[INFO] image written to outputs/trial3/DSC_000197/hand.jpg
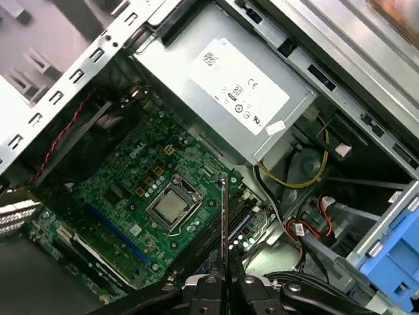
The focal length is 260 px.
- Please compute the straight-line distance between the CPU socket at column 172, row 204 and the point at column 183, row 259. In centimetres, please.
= 7.5
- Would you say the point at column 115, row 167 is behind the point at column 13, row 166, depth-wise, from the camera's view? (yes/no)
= yes
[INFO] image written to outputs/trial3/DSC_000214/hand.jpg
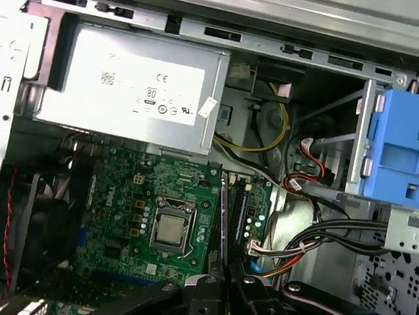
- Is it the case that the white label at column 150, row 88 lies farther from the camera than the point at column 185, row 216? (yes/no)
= no
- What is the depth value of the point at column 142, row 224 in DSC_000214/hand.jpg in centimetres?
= 32.3
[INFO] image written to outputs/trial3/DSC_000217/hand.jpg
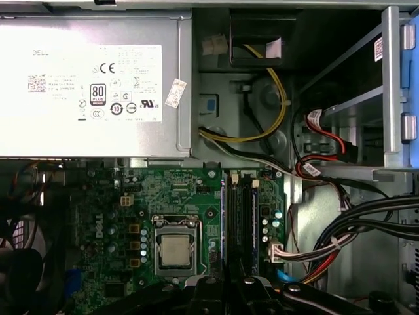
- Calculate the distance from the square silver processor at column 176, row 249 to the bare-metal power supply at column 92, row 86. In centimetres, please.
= 19.2
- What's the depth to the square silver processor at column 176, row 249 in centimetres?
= 27.6
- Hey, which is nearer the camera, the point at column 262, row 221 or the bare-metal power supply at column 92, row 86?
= bare-metal power supply at column 92, row 86
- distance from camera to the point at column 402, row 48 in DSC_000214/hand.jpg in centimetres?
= 18.0
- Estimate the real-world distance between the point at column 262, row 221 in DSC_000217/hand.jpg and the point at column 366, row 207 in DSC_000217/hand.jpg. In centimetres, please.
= 9.7
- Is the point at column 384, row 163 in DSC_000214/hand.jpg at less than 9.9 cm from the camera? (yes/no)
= no
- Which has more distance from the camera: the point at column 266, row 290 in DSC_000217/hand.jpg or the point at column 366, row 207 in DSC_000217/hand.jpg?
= point at column 366, row 207 in DSC_000217/hand.jpg
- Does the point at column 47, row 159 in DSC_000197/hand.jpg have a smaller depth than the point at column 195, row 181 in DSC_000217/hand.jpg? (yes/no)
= yes
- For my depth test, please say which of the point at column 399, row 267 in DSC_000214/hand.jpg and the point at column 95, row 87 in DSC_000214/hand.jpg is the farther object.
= point at column 399, row 267 in DSC_000214/hand.jpg
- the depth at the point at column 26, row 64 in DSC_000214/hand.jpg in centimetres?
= 17.8
